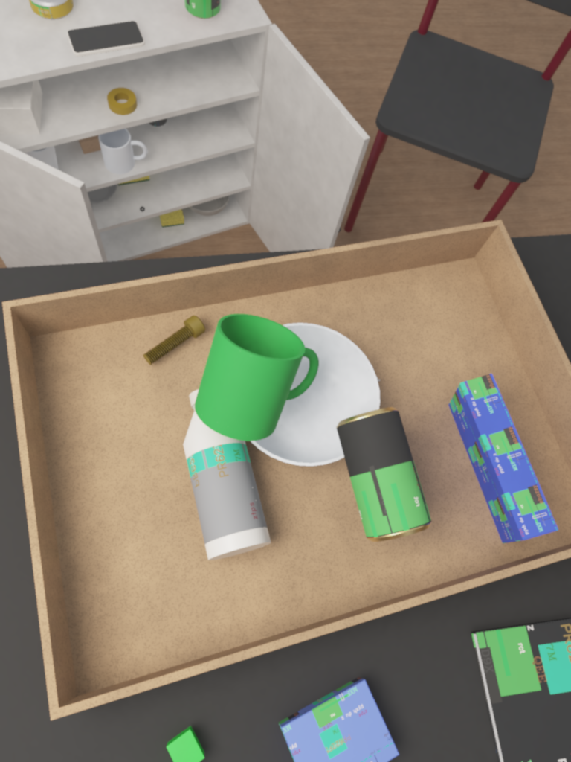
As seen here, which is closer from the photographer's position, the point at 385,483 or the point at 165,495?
the point at 385,483

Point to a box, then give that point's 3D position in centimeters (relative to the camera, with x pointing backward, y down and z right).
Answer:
(500, 461), at (-58.6, 8.3, 22.2)

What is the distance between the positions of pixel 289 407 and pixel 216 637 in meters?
0.256

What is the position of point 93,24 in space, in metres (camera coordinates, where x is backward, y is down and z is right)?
(-1.178, -0.738, -0.398)

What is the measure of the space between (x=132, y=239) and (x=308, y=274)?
4.039 feet

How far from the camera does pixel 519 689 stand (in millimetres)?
578

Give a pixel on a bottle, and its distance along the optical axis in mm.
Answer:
(224,491), 562 mm

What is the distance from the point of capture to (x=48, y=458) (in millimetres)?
617

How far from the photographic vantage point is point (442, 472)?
665mm

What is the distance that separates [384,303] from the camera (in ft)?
2.434

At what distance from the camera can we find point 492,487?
0.612 metres

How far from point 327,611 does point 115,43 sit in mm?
1149

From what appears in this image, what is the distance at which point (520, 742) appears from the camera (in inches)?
22.06

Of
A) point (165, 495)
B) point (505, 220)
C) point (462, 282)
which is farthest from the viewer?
point (505, 220)

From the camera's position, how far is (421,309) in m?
0.746

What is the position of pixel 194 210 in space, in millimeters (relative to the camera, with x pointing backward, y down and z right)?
(-1792, -538, -287)

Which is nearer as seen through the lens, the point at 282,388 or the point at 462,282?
the point at 282,388

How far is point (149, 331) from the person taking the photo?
68.7 centimetres

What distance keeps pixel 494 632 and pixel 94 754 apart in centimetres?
41.0
